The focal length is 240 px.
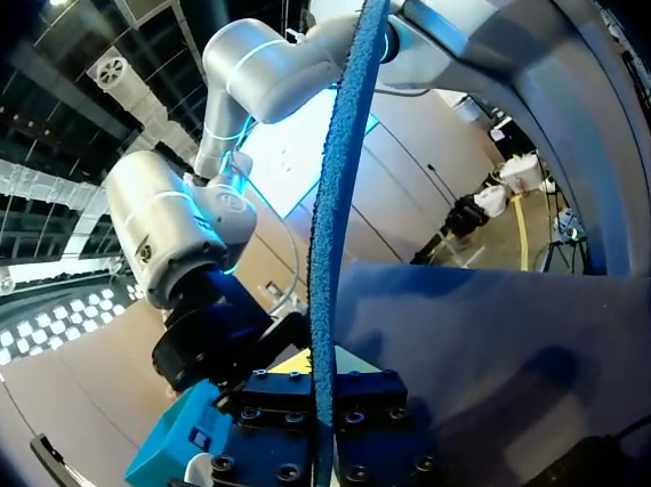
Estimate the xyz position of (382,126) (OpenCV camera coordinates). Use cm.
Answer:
(55.5, -116.9, 214.7)

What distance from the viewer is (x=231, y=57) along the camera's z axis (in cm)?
25.2

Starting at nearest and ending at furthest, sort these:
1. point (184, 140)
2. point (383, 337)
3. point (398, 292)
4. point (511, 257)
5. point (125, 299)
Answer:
1. point (383, 337)
2. point (398, 292)
3. point (511, 257)
4. point (184, 140)
5. point (125, 299)

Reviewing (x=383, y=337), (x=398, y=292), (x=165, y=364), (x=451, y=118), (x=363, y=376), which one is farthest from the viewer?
(x=451, y=118)

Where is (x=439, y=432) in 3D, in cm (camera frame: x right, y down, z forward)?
(11.3, 18.5, 16.3)

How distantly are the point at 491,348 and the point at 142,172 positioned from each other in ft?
1.416

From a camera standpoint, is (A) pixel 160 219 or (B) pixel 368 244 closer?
(A) pixel 160 219

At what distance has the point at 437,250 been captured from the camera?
215.2cm

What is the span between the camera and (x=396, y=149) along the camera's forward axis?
2.173m

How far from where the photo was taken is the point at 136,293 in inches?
172.01

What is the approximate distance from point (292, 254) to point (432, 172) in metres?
1.602

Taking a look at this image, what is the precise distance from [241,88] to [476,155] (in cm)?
273.2

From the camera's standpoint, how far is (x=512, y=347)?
179 millimetres

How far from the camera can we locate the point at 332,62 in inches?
11.18

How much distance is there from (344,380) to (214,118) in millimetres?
489

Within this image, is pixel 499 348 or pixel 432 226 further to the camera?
pixel 432 226

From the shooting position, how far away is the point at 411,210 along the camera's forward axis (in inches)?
87.13

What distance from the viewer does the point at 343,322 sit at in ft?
1.922

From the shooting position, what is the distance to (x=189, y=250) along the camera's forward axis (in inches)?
7.09

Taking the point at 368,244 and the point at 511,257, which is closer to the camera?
the point at 511,257

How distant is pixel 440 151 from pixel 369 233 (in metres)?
1.171

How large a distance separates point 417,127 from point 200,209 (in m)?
2.464

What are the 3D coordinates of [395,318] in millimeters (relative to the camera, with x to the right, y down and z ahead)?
(130, 138, 417)
